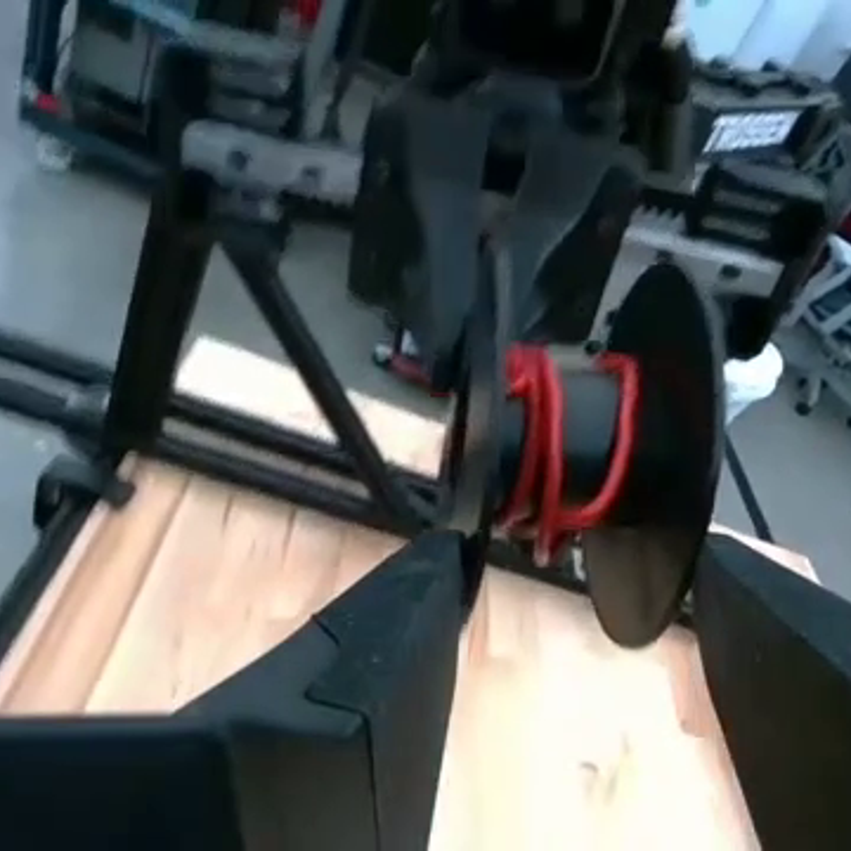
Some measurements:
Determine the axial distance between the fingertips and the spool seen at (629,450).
1.4 cm.
